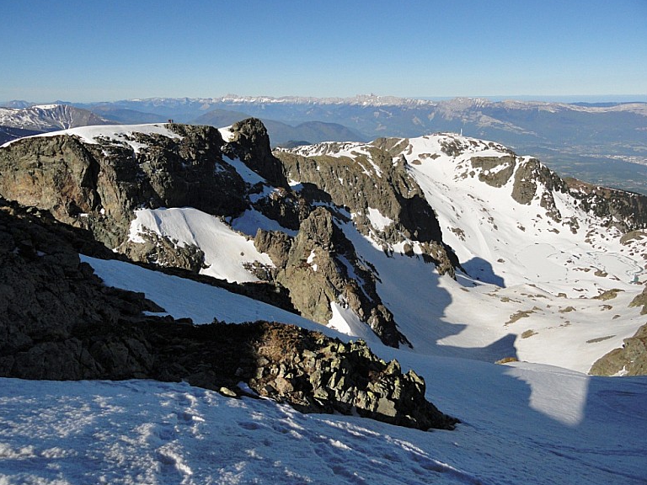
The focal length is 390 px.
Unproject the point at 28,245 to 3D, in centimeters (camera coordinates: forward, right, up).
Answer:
(1371, -1057, -11)

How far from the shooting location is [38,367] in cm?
921

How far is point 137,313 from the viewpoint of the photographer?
15448mm

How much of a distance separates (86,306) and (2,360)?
348 cm

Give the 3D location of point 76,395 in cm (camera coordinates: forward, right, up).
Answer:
(865, -558, -345)

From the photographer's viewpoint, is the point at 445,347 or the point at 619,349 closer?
the point at 619,349

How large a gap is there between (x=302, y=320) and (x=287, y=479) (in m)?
21.2

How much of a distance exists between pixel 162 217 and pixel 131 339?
159ft

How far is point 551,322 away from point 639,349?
33674mm

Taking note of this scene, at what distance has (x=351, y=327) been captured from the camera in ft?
169

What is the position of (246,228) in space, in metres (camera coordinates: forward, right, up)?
(64.70, -12.98, 2.32)

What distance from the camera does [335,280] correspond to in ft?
188

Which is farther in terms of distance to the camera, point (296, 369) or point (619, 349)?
point (619, 349)

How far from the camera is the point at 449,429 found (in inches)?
610

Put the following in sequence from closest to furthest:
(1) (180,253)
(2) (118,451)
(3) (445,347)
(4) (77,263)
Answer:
(2) (118,451) < (4) (77,263) < (1) (180,253) < (3) (445,347)

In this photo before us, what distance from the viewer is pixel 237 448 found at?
810 centimetres

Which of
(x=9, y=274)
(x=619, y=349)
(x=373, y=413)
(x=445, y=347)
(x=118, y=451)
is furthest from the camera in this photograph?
(x=445, y=347)

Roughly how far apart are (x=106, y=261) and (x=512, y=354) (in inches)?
2449

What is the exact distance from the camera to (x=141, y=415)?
8.43m

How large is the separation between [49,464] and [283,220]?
66.2 metres

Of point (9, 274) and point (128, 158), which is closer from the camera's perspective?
point (9, 274)

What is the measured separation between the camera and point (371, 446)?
33.6 feet

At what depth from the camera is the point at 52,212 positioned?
1990 inches
